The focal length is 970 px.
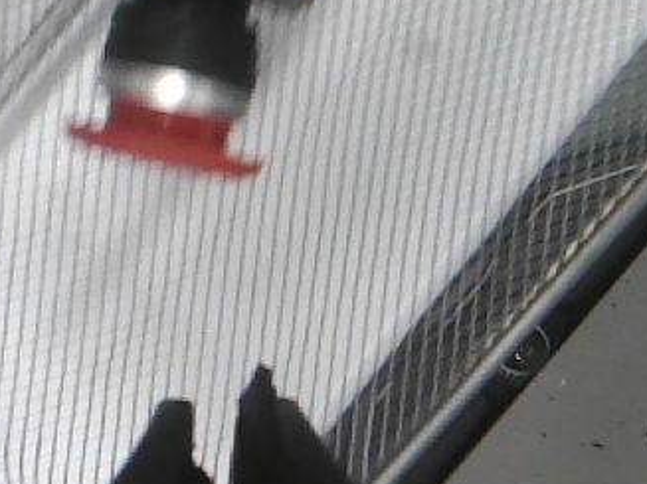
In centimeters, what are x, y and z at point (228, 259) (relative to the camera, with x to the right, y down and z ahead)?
(-2.8, 0.5, 28.7)

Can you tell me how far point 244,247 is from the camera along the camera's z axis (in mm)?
287

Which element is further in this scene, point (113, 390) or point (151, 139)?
point (113, 390)

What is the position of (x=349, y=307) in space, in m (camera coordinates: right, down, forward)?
(0.008, 0.020, 0.293)

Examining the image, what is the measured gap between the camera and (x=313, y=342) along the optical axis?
293 mm

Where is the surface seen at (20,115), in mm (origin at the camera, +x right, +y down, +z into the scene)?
(-88, -37, 276)

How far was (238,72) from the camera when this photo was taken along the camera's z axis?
0.176 metres

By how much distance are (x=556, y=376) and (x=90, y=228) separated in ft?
2.242

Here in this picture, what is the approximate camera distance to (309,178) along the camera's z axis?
28.7 centimetres

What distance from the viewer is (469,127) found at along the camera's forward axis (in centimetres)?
29.1

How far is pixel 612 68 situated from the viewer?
294mm

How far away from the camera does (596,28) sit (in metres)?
0.293

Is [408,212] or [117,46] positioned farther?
[408,212]

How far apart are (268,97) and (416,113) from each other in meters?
0.044

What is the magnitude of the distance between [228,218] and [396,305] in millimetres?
57

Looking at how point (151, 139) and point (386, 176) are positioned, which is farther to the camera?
point (386, 176)

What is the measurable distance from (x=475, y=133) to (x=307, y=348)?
8.1 cm

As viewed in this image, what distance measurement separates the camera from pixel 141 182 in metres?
0.282

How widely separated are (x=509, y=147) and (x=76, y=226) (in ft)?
0.426

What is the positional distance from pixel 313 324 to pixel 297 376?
1.7cm

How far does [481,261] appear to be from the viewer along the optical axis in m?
0.299
